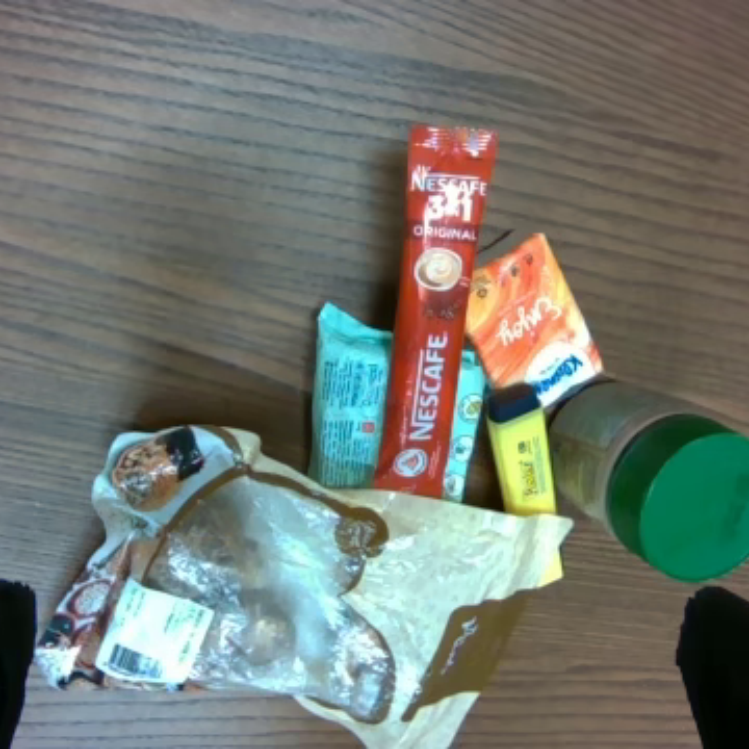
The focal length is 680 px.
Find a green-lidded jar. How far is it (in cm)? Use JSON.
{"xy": [668, 477], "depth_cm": 26.2}
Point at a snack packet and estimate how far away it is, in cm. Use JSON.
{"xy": [271, 583], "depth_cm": 29.5}
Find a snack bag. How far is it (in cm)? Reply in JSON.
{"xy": [529, 336], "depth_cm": 30.0}
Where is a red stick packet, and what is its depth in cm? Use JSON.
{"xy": [452, 152], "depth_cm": 25.1}
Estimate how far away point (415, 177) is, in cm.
25.3
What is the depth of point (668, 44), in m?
0.308
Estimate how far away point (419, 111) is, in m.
0.291
